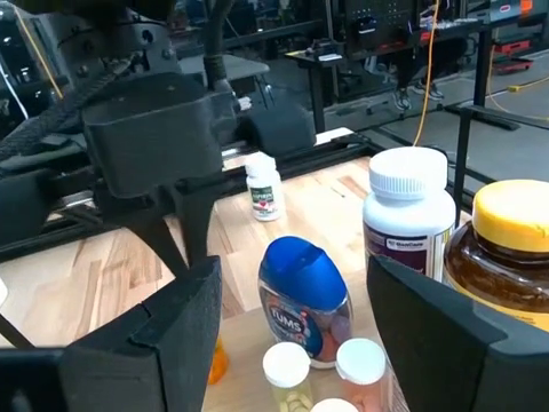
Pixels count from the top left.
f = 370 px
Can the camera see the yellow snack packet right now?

nope

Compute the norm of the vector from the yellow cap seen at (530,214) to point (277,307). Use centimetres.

15.4 centimetres

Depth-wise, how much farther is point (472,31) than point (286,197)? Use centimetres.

180.5 centimetres

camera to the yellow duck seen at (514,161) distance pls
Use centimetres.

not in this picture

